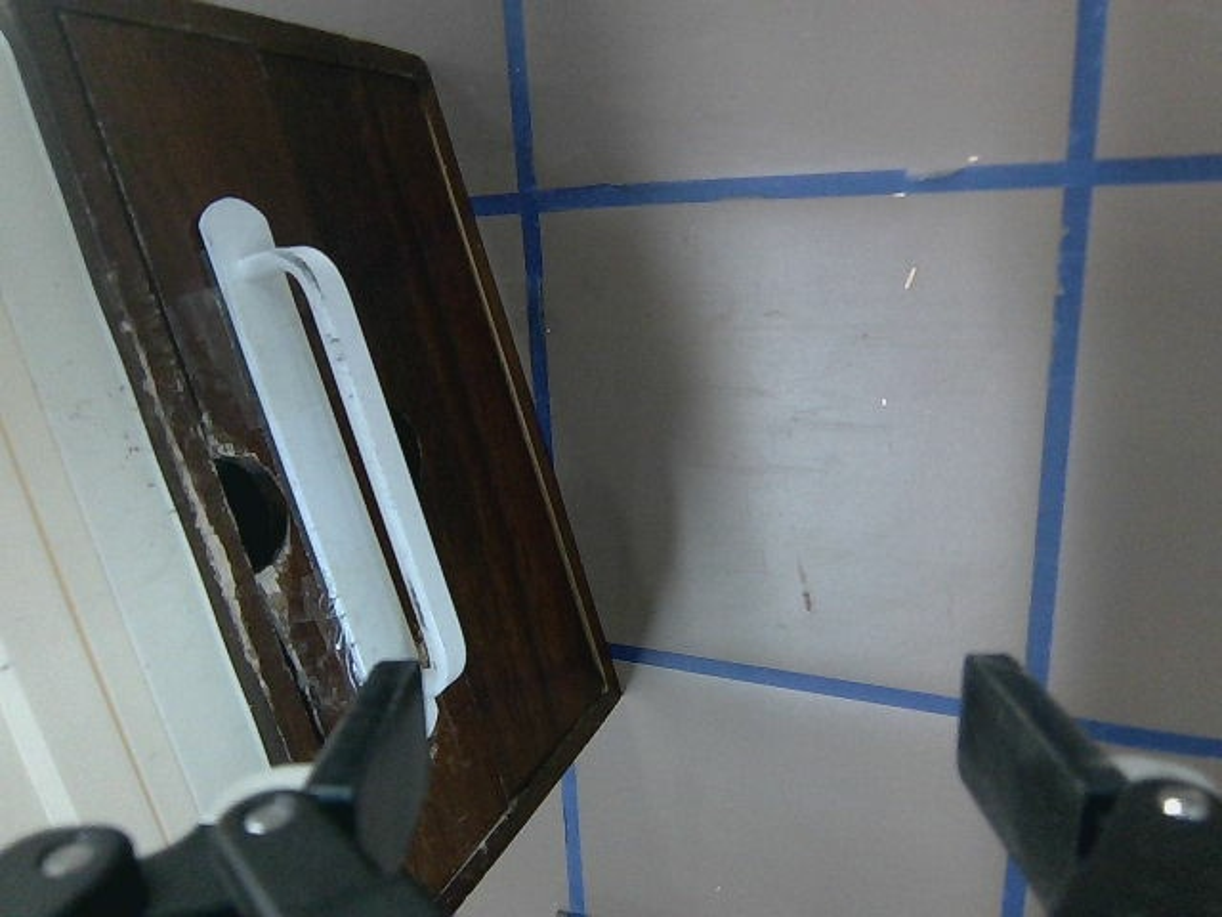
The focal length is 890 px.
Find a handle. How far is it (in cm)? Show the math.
Pixel: (249, 262)
Edge pixels: (255, 209), (435, 723)
Apparent size = √((435 - 255)² + (723 - 209)²) = 545 px
True size ≈ 19.7 cm
Depth = focal length × true size / apparent size = 890 × 19.7 / 545 = 32.2 cm
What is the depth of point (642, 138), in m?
0.400
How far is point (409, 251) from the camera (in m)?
0.392
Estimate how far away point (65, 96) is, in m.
0.259
